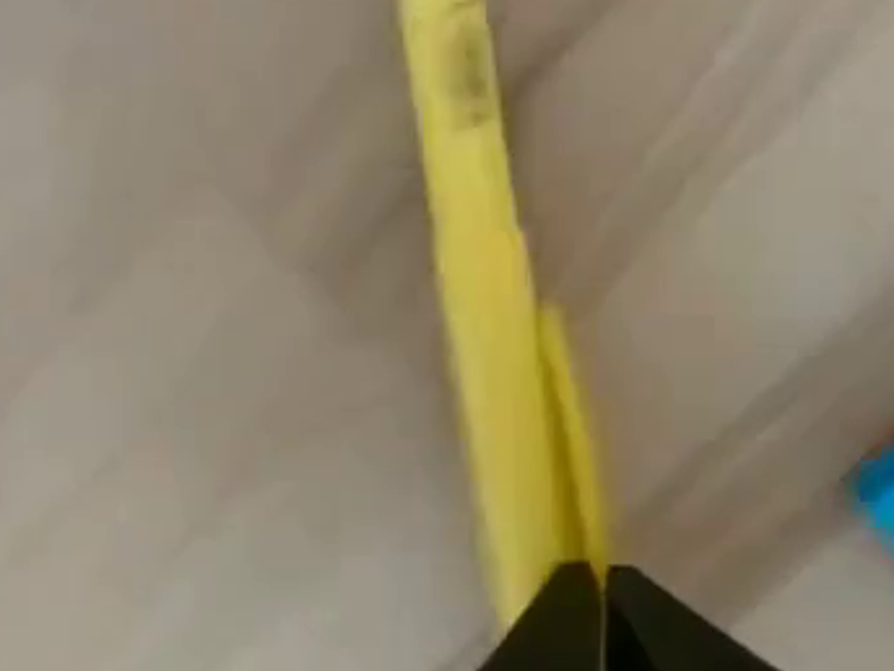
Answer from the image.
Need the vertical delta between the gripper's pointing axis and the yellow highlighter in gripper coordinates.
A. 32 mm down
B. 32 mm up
B
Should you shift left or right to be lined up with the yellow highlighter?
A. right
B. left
B
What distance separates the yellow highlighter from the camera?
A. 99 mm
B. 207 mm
A
